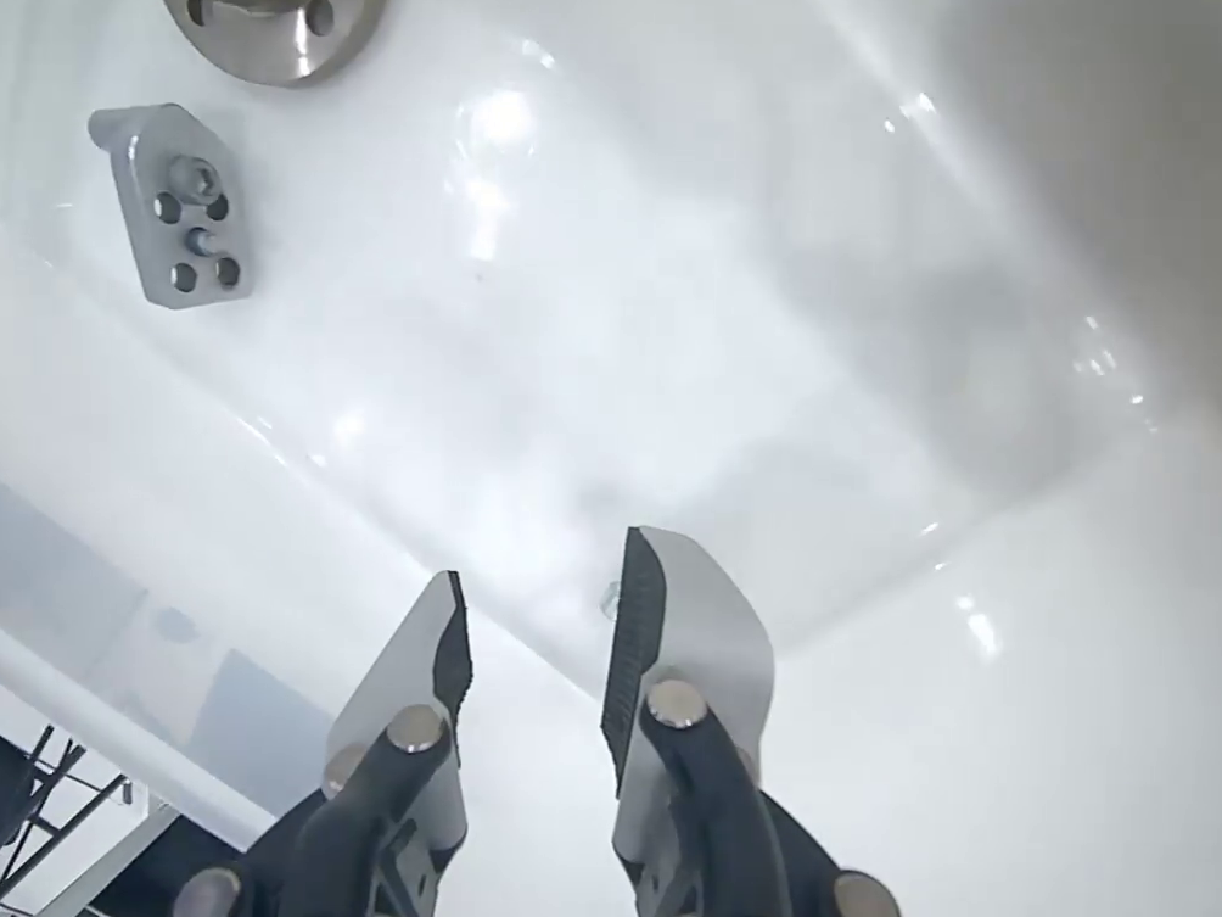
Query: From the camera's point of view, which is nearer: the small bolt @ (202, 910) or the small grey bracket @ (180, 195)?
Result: the small bolt
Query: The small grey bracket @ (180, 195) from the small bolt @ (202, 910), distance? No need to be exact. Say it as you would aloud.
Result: one hundred sixty millimetres
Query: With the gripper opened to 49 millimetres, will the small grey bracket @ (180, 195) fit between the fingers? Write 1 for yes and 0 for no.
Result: 1
